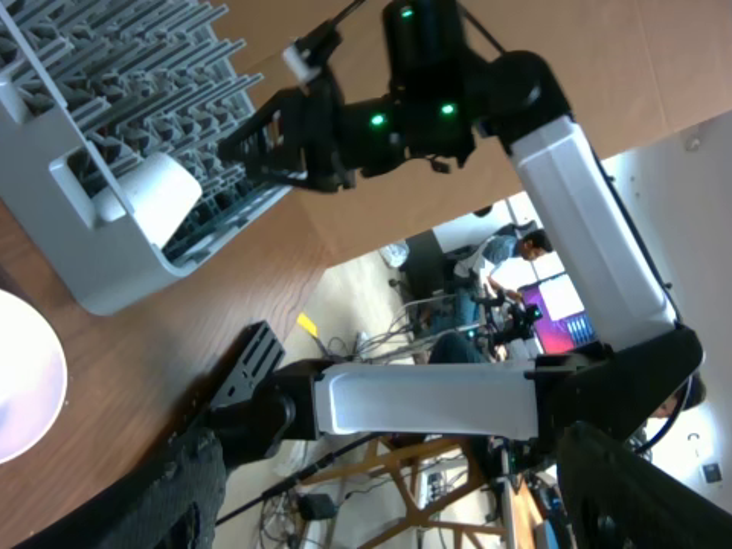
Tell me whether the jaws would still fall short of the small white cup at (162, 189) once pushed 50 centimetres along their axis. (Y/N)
N

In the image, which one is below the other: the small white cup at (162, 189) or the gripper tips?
In the image, the gripper tips are below the small white cup at (162, 189).

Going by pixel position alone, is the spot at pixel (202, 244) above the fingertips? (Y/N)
Y.

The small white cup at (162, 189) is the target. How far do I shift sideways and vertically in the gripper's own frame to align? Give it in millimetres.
It's 204 millimetres to the left and 57 millimetres down.

